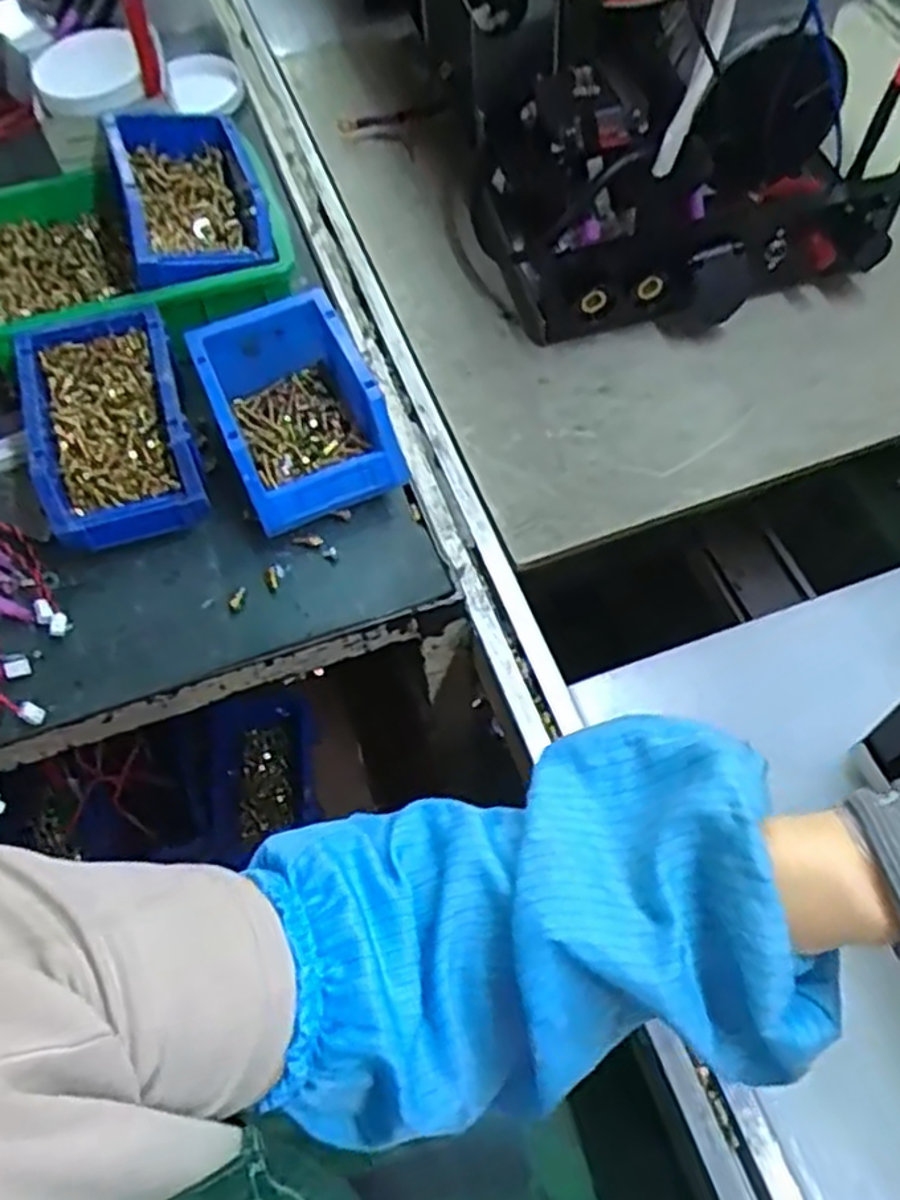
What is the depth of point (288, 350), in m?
0.58
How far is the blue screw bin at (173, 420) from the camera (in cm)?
60.4
